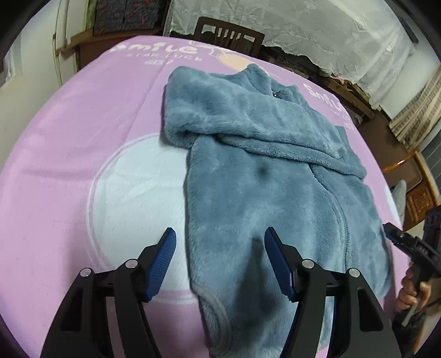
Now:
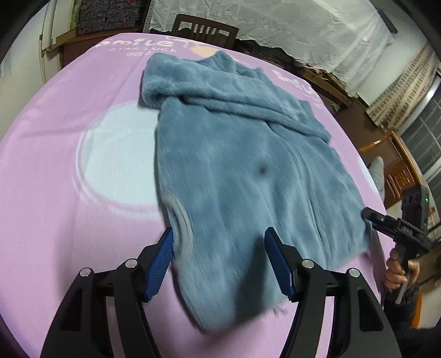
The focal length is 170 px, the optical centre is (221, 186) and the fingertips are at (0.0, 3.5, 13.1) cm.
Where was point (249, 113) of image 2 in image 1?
[293, 156]
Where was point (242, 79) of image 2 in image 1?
[282, 106]
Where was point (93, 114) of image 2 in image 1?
[105, 151]
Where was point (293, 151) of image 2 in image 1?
[332, 197]
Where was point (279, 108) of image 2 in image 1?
[323, 147]
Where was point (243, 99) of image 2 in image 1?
[288, 138]
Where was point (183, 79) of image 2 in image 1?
[217, 109]
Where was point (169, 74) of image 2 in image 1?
[199, 98]
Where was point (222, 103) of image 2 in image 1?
[265, 145]
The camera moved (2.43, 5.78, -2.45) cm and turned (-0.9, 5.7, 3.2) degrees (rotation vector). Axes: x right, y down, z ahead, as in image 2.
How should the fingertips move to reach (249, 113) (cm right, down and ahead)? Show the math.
Match in image 1: (293, 156)
Lens distortion: too large to triangulate
Depth ≈ 21.6 cm
Right of the camera ≈ 3.9 cm
Down from the camera ≈ -10.1 cm
Offset = (right, down, depth) − fingertips = (3.9, -10.1, 21.6) − (0.0, 3.5, 13.1) = (3.9, -13.6, 8.5) cm
Between the fingers? no
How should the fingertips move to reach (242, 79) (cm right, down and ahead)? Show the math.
Match in image 1: (282, 106)
Lens distortion: too large to triangulate
Depth ≈ 24.6 cm
Right of the camera ≈ 3.7 cm
Down from the camera ≈ -18.2 cm
Offset = (right, down, depth) − fingertips = (3.7, -18.2, 24.6) − (0.0, 3.5, 13.1) = (3.7, -21.7, 11.5) cm
Between the fingers? no
